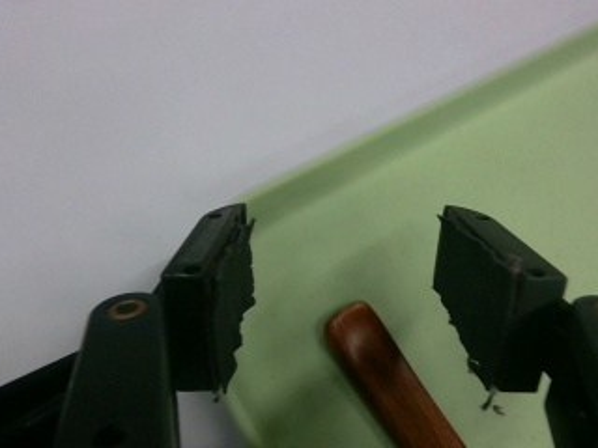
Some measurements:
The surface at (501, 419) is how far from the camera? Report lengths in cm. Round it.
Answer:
Close to 11 centimetres.
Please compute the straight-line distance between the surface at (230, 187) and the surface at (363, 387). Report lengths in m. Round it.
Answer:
It's about 0.08 metres.
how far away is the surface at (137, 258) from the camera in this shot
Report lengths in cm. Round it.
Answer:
Close to 13 centimetres.
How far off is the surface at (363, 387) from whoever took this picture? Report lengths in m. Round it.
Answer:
The depth is 0.11 metres.
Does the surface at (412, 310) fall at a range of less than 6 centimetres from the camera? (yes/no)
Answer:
No
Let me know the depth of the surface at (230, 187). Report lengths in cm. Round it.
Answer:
Somewhere near 14 centimetres.
